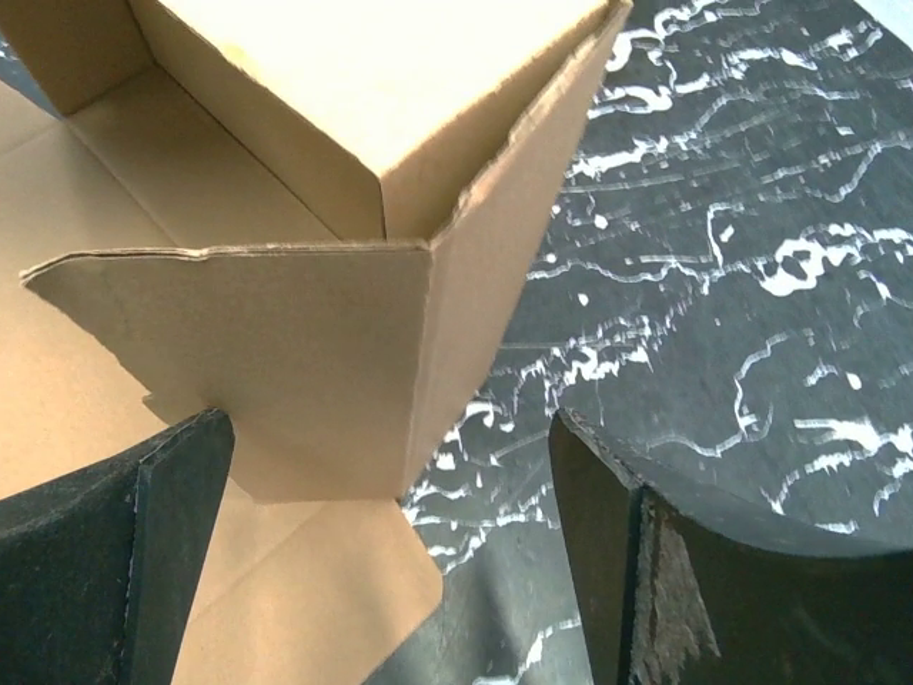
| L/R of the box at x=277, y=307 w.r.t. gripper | Left. |
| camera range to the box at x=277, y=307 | 104 mm. |
